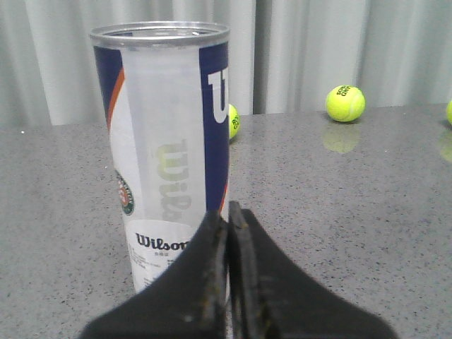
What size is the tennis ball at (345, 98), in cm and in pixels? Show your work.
Real span ~ 6.3 cm
Endpoints: (345, 85), (345, 121)
Apparent span = 121 - 85 = 36 px
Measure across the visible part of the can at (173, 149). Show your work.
Real span ~ 6.9 cm
Endpoints: (113, 160), (228, 140)
Apparent span = sqrt((228 - 113)**2 + (160 - 140)**2) = 117 px
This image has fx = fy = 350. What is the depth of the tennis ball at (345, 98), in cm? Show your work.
Distance from the camera = focal length * real span / apparent span = 350 * 6.3 / 36 = 61.2 cm
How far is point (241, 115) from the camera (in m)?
0.680
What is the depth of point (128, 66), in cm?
16.9
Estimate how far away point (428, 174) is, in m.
0.461
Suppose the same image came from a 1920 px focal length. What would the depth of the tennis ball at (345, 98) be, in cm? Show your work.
Distance from the camera = focal length * real span / apparent span = 1920 * 6.3 / 36 = 336.0 cm
